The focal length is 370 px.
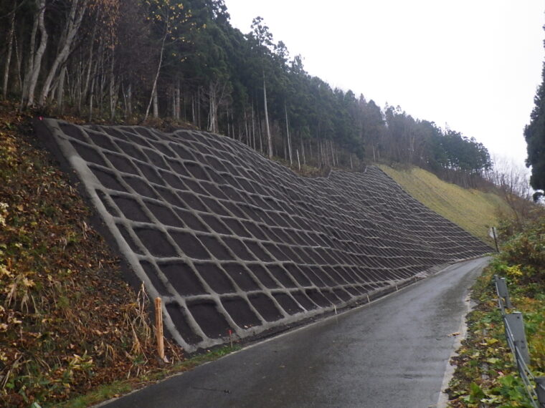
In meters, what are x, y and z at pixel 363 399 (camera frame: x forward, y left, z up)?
(4.61, -1.14, -2.43)

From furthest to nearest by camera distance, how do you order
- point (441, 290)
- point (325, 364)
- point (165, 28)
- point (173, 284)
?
point (165, 28) > point (441, 290) > point (173, 284) > point (325, 364)

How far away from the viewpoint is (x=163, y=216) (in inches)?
424

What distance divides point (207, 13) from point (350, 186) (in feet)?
62.5

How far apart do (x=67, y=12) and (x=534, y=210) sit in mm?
30345

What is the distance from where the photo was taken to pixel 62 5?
14.0 metres

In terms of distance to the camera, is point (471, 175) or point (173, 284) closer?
point (173, 284)

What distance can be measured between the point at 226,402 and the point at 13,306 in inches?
134

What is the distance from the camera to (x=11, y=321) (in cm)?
515

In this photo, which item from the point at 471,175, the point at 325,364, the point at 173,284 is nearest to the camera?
the point at 325,364

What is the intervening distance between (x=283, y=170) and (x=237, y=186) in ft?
30.3

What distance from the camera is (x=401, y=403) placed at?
440cm

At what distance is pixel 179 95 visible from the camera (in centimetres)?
2395

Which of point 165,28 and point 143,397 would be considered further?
point 165,28

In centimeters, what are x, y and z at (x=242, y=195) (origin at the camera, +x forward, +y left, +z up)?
(1653, 136, 40)

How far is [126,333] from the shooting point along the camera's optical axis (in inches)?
260

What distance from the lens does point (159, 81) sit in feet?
70.4

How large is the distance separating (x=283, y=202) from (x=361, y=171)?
2624 cm

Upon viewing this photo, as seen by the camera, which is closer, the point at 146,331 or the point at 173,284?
the point at 146,331

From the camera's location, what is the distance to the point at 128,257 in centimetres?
826

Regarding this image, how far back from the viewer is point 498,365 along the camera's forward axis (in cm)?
511

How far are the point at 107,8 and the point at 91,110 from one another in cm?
359

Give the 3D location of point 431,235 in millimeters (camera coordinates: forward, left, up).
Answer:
(36062, -15465, -3107)
